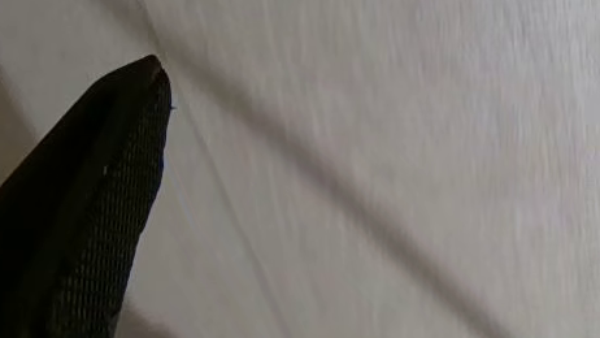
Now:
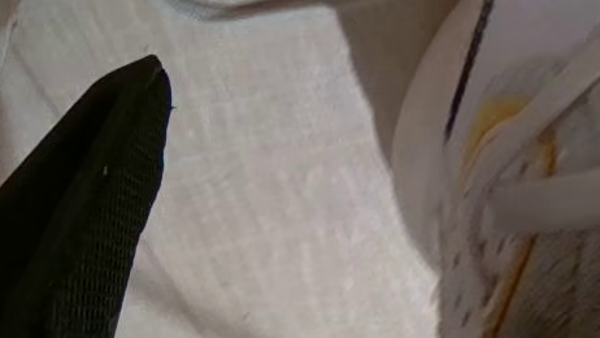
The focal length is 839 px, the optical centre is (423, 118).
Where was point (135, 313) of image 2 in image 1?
[106, 24]
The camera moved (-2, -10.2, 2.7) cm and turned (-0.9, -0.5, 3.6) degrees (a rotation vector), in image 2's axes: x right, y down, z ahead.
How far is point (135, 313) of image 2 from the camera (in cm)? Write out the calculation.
Match in image 1: (106, 24)
Lens distortion: small
With the camera's turn undone = (106, 24) rotated by (0.9, 0.5, -3.6) degrees = (108, 31)
Shift in y = 31 - 313 = -282 px
Pixels from centre = 31 - 118 = -87 px
Depth = (focal length · move down - pixels from centre · move ahead) / shift = (839 · (-10.2) - (-87) · 2.7) / (-282) = (-8557.8 - (-234.9)) / (-282) = -8322.9 / (-282) = 29.5 cm
